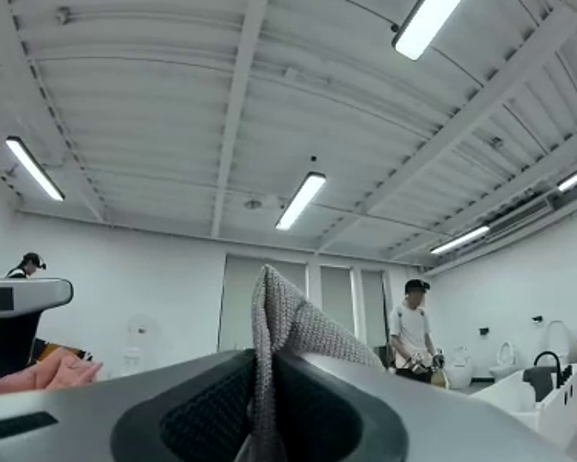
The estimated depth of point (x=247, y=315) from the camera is 141.4 in.
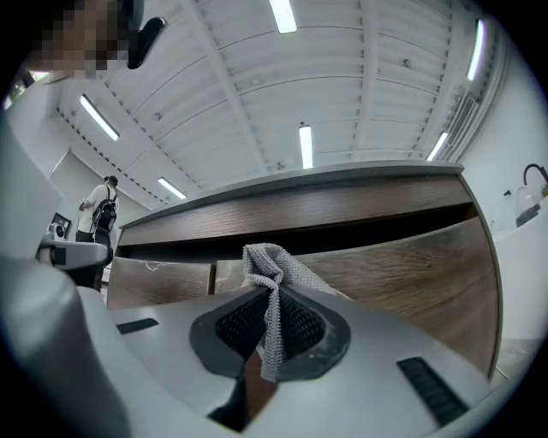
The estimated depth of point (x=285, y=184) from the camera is 5.3 in.
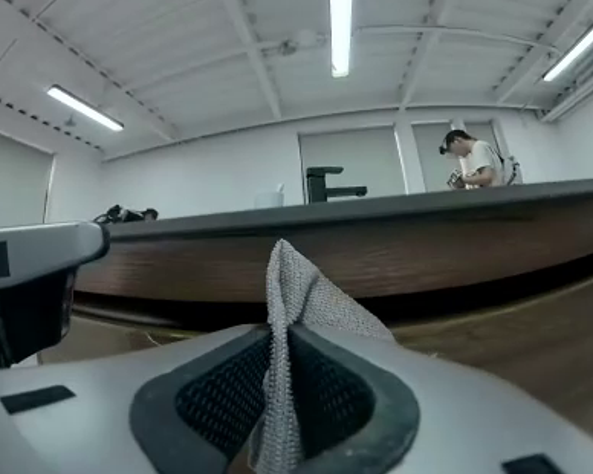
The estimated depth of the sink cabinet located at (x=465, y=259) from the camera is 5.6 in.
